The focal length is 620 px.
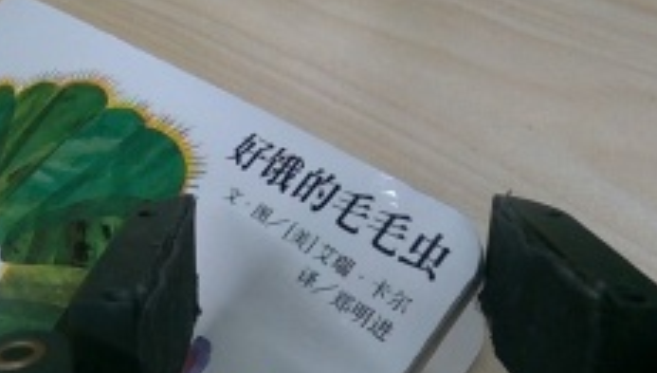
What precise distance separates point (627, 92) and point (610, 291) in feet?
0.397

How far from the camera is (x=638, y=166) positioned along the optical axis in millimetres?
165

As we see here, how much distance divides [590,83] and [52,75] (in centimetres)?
15.4

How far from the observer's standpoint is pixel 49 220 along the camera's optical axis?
15.0 cm

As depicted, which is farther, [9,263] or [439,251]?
[9,263]

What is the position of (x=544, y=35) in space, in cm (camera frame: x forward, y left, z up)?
(18.6, -6.3, 4.4)

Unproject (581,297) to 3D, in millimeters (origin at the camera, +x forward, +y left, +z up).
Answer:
(74, -29, -13)

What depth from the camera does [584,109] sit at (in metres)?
0.174

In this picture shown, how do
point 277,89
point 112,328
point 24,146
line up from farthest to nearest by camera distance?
point 277,89
point 24,146
point 112,328

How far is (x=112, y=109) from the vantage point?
165 mm

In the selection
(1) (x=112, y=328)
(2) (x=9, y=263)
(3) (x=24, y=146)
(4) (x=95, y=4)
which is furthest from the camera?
(4) (x=95, y=4)

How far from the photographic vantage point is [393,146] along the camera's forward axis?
176 mm

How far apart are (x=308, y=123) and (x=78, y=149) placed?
0.213ft

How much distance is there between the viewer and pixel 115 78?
0.170 meters

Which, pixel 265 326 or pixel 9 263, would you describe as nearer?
pixel 265 326

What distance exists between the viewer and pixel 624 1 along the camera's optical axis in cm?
18.8

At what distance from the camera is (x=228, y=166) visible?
13.8 centimetres

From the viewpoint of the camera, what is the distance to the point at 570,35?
185 millimetres

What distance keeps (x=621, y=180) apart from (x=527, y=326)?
93 mm

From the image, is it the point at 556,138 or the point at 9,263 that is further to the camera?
the point at 556,138

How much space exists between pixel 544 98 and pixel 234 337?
116mm

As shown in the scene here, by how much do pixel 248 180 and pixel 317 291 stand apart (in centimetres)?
3.6

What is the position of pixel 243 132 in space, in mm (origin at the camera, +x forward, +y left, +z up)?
(144, 20, 13)
